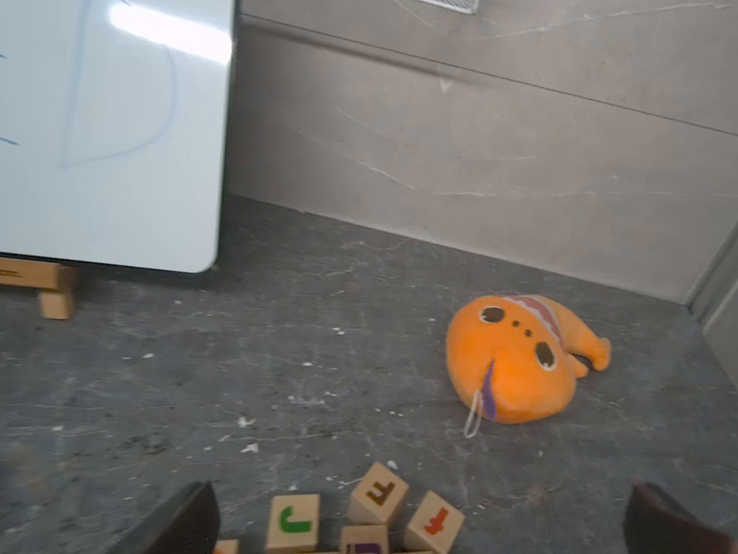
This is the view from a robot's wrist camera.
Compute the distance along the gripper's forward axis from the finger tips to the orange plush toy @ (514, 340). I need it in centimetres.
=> 23.0
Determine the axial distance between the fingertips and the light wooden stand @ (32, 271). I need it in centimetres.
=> 24.3
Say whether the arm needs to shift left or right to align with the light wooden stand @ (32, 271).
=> left
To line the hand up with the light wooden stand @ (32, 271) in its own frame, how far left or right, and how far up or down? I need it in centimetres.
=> left by 33.2 and down by 7.6
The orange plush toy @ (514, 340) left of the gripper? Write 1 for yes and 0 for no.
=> 0
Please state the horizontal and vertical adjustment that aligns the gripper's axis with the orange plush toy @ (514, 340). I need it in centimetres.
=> right by 6.9 and down by 12.8
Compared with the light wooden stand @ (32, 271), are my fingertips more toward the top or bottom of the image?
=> bottom
